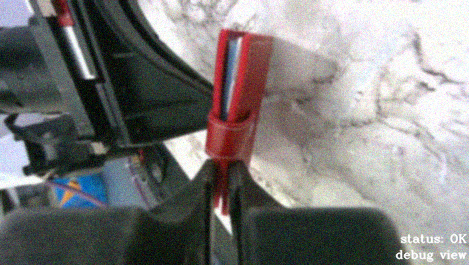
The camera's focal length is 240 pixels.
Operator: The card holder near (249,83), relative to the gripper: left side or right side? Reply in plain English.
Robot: To grasp the card holder near (249,83), the jaws have to slide right.
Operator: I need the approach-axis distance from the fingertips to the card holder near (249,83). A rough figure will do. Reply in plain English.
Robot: Measured along the approach axis, the fingertips are short of the card holder near (249,83) by 16 mm.
